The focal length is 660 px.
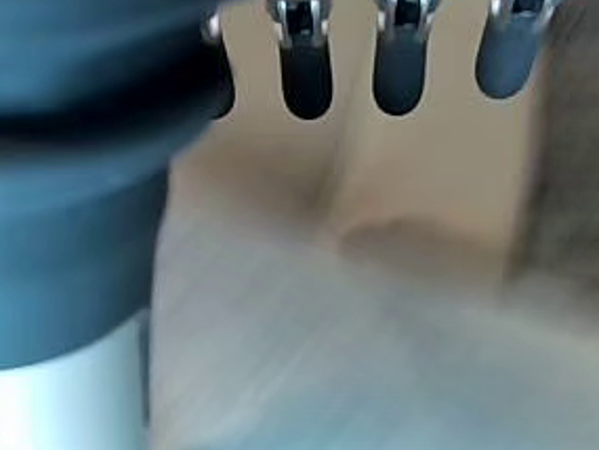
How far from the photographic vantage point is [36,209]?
6.1 centimetres

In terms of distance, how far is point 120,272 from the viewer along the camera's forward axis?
0.076 m

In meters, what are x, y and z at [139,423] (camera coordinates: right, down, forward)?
(-0.023, 0.029, 0.096)

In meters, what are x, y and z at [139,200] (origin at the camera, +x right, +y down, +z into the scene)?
(-0.018, -0.003, 0.072)

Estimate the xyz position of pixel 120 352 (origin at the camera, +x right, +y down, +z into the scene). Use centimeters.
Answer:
(-2.3, 1.7, 8.5)

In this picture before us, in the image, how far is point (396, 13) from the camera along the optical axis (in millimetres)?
166

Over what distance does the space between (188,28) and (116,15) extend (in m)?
0.012

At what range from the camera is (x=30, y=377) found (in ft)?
0.255

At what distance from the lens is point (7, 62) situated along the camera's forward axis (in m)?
0.053

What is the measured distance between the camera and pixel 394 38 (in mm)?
173

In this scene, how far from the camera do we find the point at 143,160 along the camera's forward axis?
65mm

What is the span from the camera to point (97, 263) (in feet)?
0.235

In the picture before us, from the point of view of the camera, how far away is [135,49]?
6.0 cm
